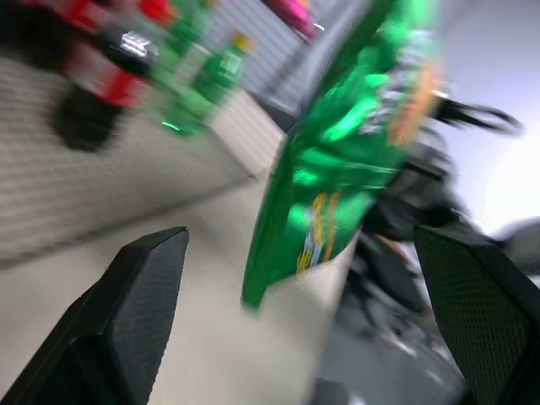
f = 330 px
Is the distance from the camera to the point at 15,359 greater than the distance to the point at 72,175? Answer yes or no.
no
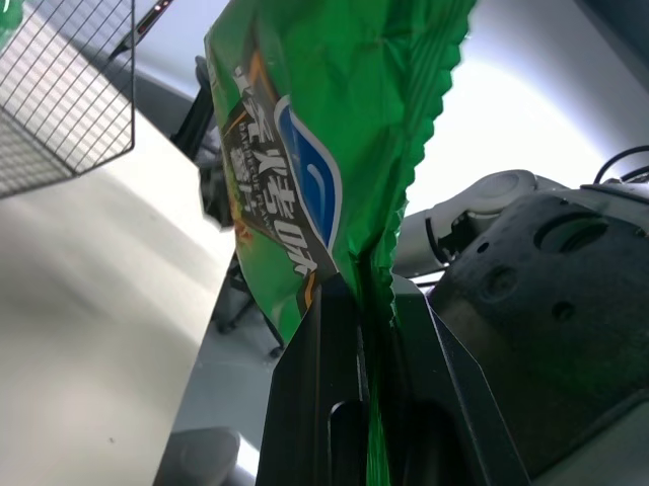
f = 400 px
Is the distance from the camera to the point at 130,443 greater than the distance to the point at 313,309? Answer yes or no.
yes
